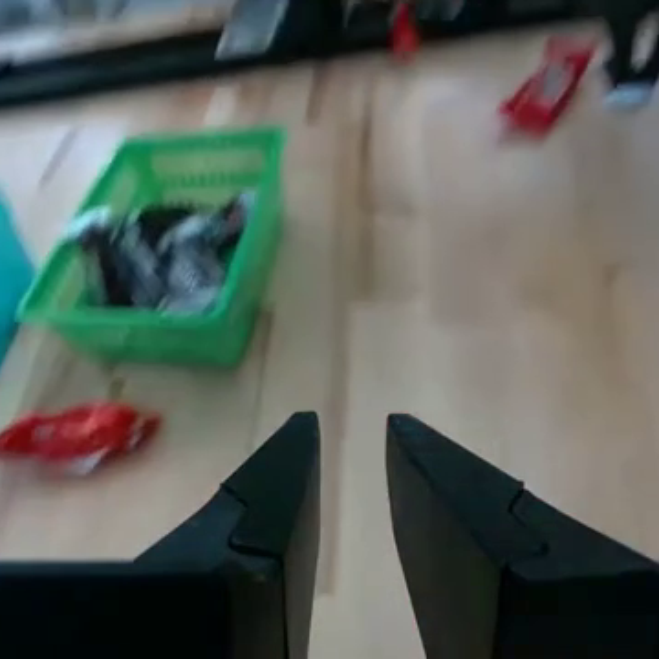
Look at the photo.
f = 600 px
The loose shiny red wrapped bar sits 21.6 centimeters from the gripper's fingertips.
